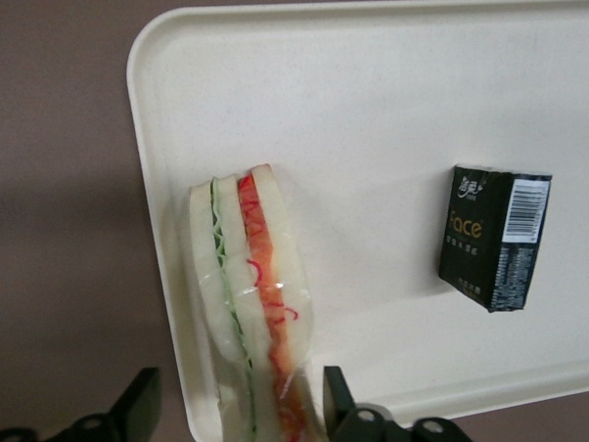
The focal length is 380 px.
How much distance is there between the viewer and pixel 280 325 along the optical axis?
151mm

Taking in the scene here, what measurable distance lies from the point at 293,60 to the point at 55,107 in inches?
5.02

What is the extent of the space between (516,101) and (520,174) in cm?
7.8

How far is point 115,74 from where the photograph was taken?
199mm

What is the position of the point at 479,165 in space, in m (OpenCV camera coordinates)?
(0.113, -0.034, 0.232)

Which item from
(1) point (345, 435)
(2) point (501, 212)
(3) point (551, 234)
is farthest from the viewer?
(3) point (551, 234)

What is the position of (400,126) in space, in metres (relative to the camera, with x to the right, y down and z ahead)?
(0.063, -0.056, 0.228)

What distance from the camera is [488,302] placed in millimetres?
198

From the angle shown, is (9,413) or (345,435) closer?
(345,435)

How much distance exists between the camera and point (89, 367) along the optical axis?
22.8 centimetres

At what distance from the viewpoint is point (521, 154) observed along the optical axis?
244 mm

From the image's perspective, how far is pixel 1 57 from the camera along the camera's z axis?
190 millimetres

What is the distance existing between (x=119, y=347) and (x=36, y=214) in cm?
9.1

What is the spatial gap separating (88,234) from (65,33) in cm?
10.4

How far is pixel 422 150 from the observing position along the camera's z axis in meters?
0.233

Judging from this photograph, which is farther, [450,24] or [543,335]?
[543,335]

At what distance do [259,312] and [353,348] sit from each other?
12.6 cm

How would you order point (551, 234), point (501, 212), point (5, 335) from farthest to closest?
point (551, 234) > point (5, 335) > point (501, 212)

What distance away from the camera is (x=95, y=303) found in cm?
22.1

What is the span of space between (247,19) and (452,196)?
0.511 feet

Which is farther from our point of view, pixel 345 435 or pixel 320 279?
pixel 320 279

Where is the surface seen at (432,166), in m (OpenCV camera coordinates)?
(0.086, -0.034, 0.236)

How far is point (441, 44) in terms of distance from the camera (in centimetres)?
22.1
